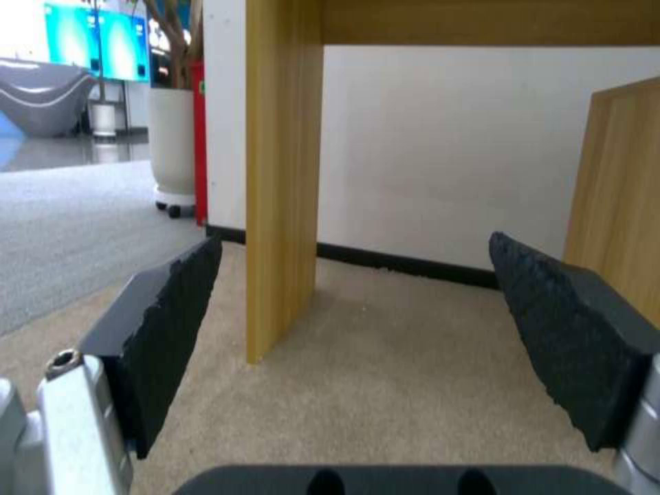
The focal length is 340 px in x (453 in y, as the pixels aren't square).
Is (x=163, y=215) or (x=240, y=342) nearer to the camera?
(x=240, y=342)

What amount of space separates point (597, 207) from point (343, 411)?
1.994 feet

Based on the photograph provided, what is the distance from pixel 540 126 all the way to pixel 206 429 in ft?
3.78

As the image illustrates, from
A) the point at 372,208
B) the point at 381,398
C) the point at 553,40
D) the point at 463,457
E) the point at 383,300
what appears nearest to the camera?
the point at 463,457

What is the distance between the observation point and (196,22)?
1.73m

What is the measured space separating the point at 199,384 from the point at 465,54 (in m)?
1.08

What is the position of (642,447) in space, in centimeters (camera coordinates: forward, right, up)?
(7.2, 6.7, -3.2)

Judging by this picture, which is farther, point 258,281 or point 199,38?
point 199,38

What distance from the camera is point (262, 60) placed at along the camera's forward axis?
62.9cm

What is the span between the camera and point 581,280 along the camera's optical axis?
89 mm

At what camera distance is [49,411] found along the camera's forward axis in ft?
0.21

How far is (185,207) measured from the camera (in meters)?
1.81

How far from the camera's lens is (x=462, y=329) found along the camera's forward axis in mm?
917

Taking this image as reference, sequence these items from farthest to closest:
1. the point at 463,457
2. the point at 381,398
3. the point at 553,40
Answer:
the point at 553,40
the point at 381,398
the point at 463,457

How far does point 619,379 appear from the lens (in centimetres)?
7.4

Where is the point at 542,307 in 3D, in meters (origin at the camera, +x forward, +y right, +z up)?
(0.096, 0.061, -0.013)

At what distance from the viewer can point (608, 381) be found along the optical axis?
0.08 metres

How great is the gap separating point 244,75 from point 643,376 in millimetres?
1439

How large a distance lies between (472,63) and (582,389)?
120.7 cm

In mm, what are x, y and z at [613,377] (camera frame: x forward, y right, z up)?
(75, 64, -22)

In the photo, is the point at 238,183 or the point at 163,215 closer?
the point at 238,183

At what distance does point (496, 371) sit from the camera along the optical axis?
29.75 inches

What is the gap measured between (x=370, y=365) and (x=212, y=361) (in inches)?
13.79
